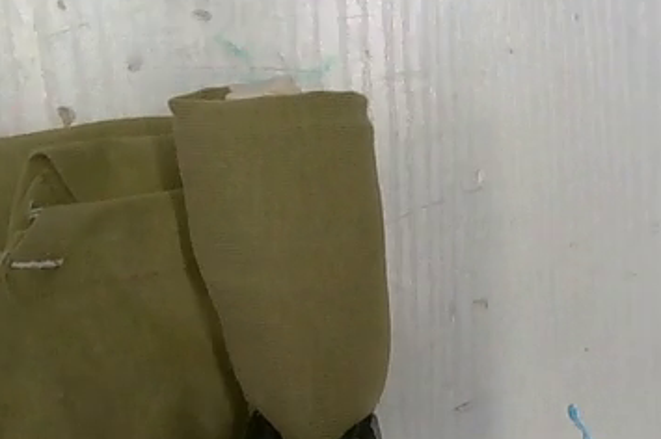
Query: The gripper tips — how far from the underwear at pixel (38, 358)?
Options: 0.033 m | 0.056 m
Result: 0.056 m
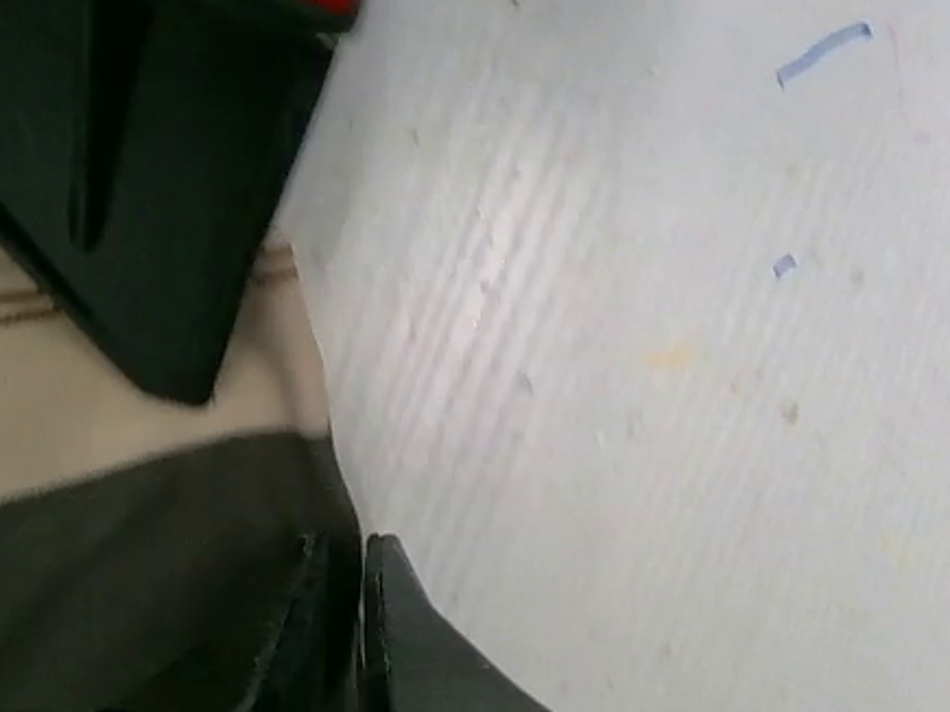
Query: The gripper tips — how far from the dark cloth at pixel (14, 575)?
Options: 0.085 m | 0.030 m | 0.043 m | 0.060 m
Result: 0.060 m
